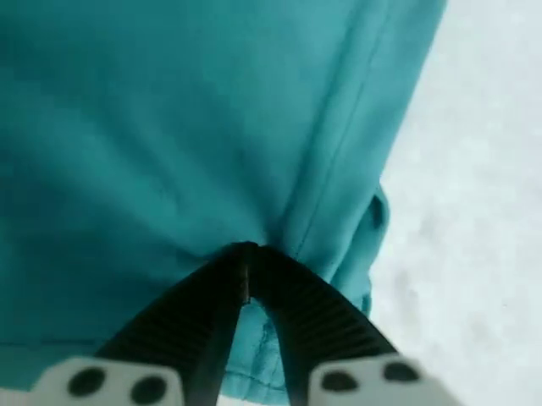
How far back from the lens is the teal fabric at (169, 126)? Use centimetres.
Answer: approx. 12.1 centimetres
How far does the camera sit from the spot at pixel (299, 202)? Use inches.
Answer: approx. 5.0 inches
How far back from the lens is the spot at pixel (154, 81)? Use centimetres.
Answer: approx. 11.7 centimetres
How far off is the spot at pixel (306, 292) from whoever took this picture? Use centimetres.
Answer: approx. 10.6 centimetres
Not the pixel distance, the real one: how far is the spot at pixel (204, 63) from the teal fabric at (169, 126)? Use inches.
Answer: approx. 0.9 inches
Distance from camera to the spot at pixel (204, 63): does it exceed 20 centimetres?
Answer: no
